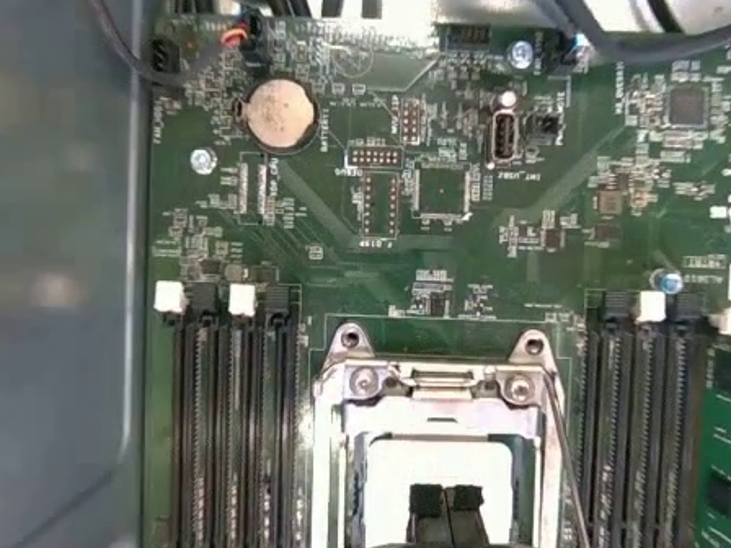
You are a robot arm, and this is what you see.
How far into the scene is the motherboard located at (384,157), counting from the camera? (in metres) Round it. The motherboard located at (384,157) sits about 0.20 metres away.
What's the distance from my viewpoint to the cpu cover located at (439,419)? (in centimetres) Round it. 19 centimetres, roughly.
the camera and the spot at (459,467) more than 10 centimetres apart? Yes
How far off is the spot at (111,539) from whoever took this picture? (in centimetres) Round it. Roughly 19 centimetres from the viewpoint.
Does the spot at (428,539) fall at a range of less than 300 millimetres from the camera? Yes
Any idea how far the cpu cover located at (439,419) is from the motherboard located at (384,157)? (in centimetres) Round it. About 8 centimetres apart.
